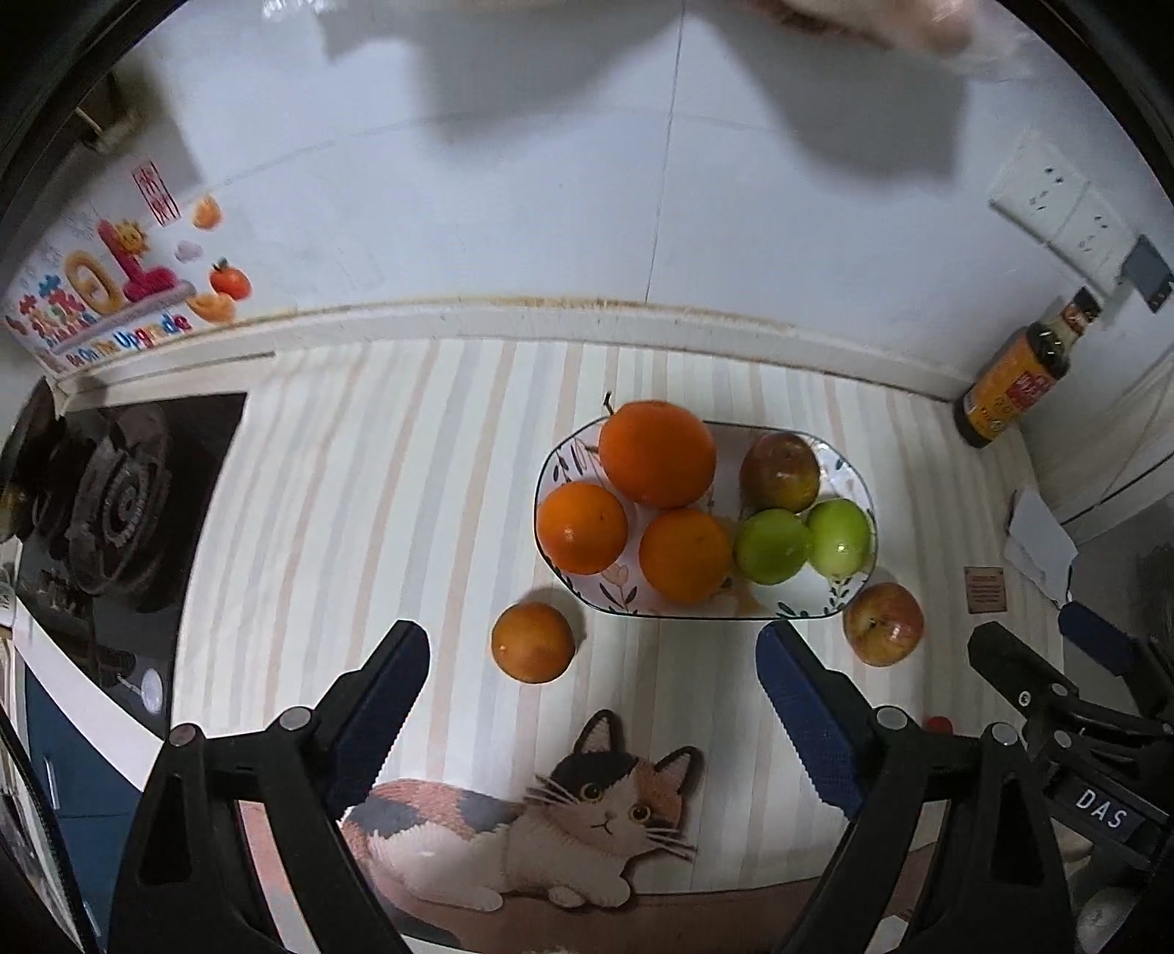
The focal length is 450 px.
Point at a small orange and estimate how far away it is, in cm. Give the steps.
Location: (580, 525)
Endpoints: (581, 482), (581, 574)
Apparent span = 574 - 482 = 92 px
Actual span ~ 5.9 cm
Depth = focal length * actual span / apparent span = 450 * 5.9 / 92 = 28.9 cm
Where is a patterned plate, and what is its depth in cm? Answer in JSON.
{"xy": [617, 591], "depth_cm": 30.9}
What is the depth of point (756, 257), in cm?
31.0
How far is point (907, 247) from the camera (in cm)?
25.8
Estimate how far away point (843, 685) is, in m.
0.08
